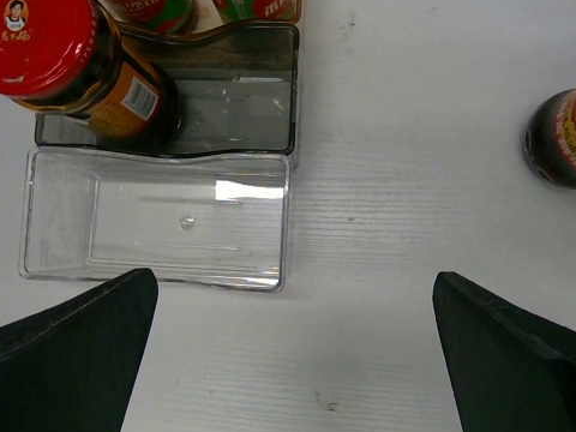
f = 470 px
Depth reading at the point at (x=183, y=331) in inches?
13.1 inches.
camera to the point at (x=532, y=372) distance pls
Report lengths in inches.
3.2 inches.
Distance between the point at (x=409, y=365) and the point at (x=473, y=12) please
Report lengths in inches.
10.1 inches.
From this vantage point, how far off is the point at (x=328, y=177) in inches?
13.2 inches.
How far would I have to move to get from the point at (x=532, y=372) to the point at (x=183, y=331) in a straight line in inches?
11.2 inches.
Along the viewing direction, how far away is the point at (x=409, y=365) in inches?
12.3 inches.
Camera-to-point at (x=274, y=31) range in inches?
11.2 inches.
